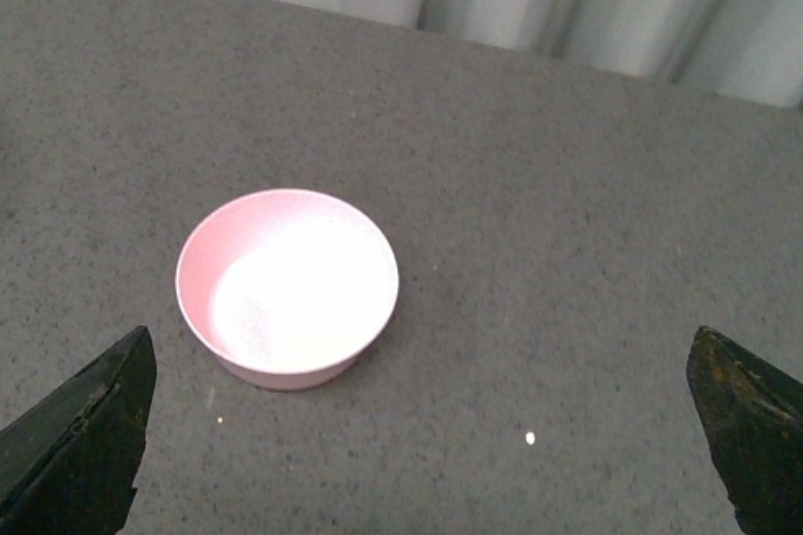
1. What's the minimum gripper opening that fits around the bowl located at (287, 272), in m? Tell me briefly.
To fit around the bowl located at (287, 272), the fingers should spread 0.117 m.
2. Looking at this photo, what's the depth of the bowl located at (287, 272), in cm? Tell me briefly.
From the viewpoint of this photo, the bowl located at (287, 272) is 41.0 cm away.
